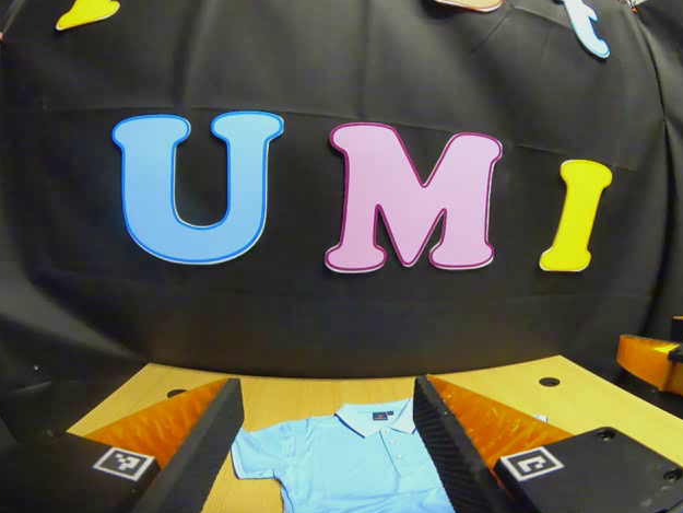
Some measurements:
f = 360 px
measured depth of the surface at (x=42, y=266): 56.1 cm
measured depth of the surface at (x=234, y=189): 59.3 cm
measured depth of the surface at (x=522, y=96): 60.9 cm
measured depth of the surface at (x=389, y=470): 42.8 cm
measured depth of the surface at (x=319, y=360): 73.0 cm
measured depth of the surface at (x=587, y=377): 66.4 cm
